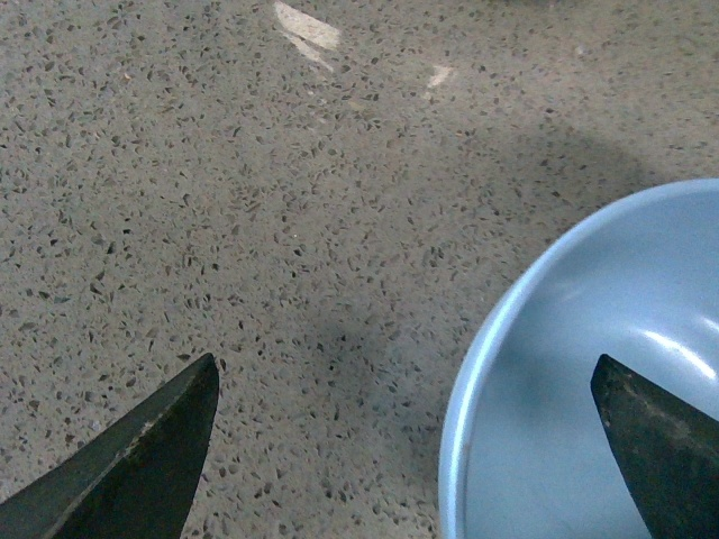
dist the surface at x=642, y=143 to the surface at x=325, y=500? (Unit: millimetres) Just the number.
161
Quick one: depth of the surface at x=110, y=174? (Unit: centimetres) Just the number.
13.7
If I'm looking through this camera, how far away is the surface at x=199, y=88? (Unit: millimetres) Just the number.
147
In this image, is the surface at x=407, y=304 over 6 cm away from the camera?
Yes.
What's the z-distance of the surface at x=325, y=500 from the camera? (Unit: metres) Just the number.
0.124
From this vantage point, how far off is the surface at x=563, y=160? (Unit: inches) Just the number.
6.1
